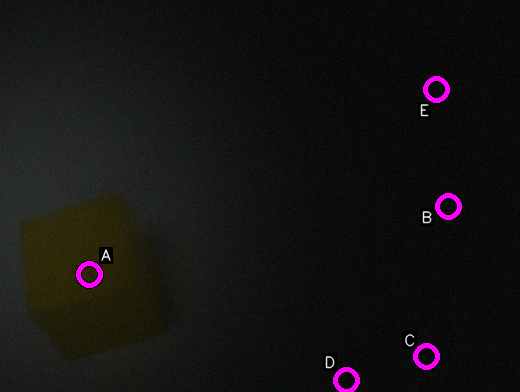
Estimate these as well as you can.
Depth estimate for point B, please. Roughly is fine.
44 cm.
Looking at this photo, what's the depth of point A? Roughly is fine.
38 cm.
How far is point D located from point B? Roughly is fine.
8 cm.
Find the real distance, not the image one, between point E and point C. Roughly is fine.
12 cm.
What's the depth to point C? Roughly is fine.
40 cm.
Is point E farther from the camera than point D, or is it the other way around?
Point E.
